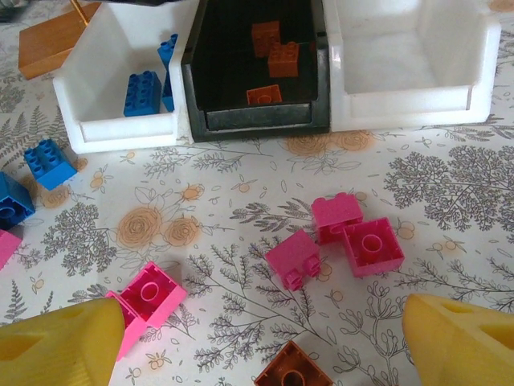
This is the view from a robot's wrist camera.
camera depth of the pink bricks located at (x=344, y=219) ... 0.21 meters
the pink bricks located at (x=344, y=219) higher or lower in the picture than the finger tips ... Higher
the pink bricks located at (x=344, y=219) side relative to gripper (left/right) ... Right
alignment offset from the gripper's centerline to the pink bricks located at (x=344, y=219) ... 0.06 meters to the right, 0.03 meters down
